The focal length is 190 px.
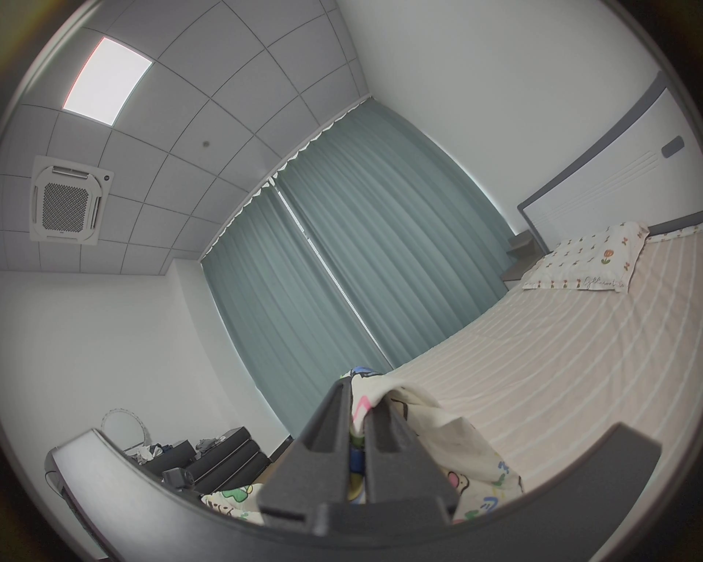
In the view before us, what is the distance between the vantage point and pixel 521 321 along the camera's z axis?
0.735 metres

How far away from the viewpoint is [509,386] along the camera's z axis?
47.1cm

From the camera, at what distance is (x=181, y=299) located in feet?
6.436

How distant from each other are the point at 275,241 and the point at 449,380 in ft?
6.723

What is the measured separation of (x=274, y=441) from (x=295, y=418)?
404 mm

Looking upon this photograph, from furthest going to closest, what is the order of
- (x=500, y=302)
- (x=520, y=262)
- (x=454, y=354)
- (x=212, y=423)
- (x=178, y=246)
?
(x=178, y=246) > (x=212, y=423) > (x=520, y=262) > (x=500, y=302) > (x=454, y=354)

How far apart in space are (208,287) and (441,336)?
3037mm

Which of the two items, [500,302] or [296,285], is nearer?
[500,302]

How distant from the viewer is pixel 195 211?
70.28 inches

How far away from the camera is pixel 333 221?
184.1 cm

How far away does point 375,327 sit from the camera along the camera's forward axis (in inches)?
67.52

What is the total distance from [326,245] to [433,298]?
1.126m

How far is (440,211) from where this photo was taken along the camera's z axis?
1559mm

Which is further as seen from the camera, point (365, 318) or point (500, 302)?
point (365, 318)

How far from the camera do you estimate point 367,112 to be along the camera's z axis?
5.722 ft

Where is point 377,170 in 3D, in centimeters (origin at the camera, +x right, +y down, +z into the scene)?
(26.5, -110.6, 171.3)

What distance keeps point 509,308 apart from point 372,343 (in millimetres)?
1164

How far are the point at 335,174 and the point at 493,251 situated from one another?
5.714 feet

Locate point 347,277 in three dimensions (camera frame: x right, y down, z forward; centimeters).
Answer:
(-3.6, -3.3, 179.6)

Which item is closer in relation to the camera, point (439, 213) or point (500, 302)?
point (500, 302)

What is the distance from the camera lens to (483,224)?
1454 millimetres

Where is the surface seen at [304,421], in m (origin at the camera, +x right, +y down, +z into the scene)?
(-0.569, 1.700, 1.934)

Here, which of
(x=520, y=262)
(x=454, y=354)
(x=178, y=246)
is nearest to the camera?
(x=454, y=354)
